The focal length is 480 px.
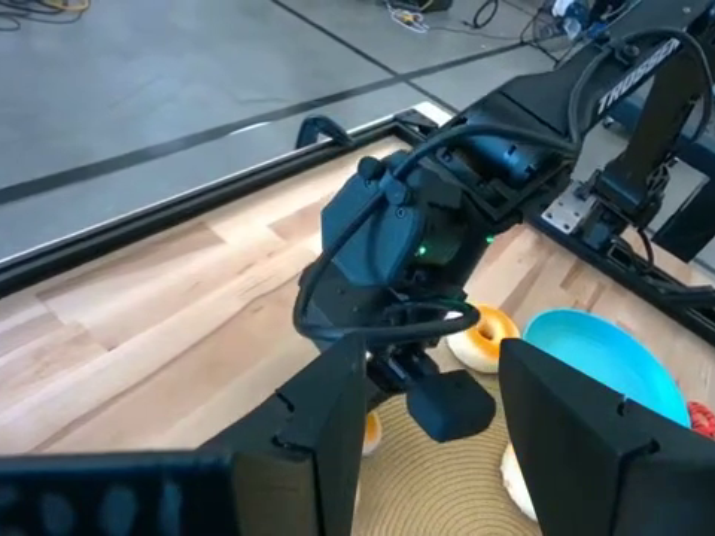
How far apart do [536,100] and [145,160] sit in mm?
1857

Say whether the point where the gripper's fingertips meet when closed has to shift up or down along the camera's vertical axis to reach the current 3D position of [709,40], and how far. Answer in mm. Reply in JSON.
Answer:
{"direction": "up", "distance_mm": 199}

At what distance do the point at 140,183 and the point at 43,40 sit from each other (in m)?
1.070

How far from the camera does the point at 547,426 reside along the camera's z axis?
0.259 ft

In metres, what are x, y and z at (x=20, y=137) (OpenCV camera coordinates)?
(-1.191, -0.462, 1.801)

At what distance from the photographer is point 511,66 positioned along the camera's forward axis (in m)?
3.879

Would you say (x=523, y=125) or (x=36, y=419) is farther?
(x=36, y=419)

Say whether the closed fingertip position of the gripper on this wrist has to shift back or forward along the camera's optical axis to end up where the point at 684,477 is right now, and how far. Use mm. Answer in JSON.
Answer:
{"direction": "back", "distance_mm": 60}

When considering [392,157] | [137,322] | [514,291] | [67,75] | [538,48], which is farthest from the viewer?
[538,48]

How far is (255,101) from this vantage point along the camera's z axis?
95.28 inches

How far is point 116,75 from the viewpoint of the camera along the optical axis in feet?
7.377

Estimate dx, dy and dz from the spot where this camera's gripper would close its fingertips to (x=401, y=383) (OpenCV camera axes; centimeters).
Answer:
(1.2, 6.0, 22.5)

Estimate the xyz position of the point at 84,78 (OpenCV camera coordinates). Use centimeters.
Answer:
(-116.6, -81.4, 216.0)

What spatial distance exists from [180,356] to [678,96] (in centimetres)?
53.9

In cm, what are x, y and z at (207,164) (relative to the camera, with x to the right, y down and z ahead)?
(-58.9, -41.0, 196.9)

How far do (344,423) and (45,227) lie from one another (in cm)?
176.4

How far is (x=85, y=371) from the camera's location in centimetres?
39.5

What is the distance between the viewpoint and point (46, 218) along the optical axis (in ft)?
5.189

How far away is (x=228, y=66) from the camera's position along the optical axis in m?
2.602

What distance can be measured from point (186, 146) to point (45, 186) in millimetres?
537

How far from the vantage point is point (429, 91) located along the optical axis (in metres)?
3.045

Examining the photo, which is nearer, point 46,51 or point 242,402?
point 242,402

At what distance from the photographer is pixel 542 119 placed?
0.296m

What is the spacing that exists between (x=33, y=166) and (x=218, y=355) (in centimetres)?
166.7

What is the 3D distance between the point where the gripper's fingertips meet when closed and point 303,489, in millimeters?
61

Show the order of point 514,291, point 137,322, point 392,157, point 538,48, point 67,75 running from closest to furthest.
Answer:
1. point 392,157
2. point 137,322
3. point 514,291
4. point 67,75
5. point 538,48
